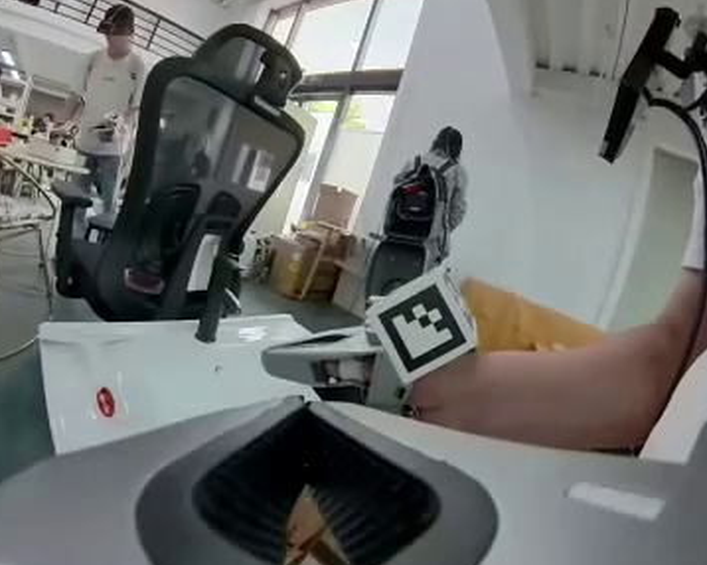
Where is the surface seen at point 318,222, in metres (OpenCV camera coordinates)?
(-0.349, -0.622, 3.010)

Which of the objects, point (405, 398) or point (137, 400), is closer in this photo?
point (405, 398)

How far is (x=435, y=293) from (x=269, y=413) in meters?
0.164

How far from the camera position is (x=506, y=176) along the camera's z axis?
232.0 centimetres

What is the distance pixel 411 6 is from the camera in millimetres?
3035

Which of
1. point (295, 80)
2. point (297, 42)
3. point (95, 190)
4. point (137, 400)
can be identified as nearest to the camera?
point (137, 400)

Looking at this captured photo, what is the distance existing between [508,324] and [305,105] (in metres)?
3.845

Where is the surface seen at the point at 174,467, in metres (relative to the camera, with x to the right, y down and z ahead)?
(-0.042, 0.047, 0.059)

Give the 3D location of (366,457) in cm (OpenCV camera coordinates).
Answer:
(0.5, 5.0, 8.1)

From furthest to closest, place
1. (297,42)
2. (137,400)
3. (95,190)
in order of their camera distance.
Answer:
(297,42)
(95,190)
(137,400)

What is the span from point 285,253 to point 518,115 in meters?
2.410

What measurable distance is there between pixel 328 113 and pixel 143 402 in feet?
13.697

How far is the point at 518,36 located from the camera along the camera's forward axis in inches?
60.68

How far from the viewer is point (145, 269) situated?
2.110 ft

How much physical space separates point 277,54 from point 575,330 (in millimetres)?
2488

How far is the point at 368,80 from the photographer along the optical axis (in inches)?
129.59

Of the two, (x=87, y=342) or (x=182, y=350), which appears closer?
(x=87, y=342)

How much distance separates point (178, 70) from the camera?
0.436 meters

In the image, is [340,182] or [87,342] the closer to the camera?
[87,342]

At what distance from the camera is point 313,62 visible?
3.813m

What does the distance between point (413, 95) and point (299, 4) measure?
3.598 metres

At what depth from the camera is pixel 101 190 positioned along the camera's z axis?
1.469m

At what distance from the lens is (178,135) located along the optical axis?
525 millimetres
